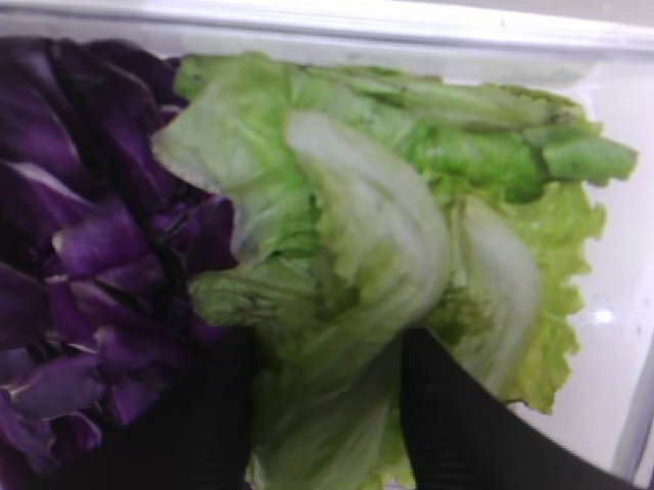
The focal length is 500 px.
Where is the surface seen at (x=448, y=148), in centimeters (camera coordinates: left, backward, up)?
(-2.3, -9.9, 1.6)

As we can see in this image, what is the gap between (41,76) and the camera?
3.83 inches

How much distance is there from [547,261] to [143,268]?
0.093 meters

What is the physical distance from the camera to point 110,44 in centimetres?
9.9

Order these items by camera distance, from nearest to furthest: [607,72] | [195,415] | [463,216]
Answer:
[195,415], [463,216], [607,72]

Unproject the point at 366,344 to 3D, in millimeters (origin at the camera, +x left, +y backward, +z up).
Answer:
(-8, -105, -24)

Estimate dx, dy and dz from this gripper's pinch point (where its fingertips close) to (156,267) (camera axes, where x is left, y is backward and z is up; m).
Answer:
(0.042, -0.003, 0.024)

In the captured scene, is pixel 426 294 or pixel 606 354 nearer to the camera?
pixel 426 294

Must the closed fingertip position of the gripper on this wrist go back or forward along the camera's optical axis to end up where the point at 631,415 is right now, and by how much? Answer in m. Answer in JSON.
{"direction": "forward", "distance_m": 0.024}

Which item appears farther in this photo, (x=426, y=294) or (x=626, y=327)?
(x=626, y=327)

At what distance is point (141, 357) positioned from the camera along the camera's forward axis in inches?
4.80

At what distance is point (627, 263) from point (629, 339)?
2.2 cm

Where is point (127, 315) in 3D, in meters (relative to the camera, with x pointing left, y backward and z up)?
(0.048, -0.120, -0.021)

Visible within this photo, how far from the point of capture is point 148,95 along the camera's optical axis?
105 mm

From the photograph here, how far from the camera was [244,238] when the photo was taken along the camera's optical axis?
0.111 m

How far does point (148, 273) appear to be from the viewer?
122 millimetres

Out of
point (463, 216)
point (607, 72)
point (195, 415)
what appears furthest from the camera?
point (607, 72)

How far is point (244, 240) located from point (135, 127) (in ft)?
0.111

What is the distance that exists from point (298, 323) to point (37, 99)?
6.9cm

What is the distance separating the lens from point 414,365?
0.335 ft

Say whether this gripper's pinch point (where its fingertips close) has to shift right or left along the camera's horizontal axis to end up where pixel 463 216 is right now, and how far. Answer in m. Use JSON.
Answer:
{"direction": "right", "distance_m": 0.027}

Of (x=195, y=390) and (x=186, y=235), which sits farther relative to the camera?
(x=186, y=235)

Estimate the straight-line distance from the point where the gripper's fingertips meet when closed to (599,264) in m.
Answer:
0.077

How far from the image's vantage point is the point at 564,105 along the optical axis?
111 mm

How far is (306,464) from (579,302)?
7.1cm

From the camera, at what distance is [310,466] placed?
0.113m

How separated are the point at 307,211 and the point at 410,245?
0.023m
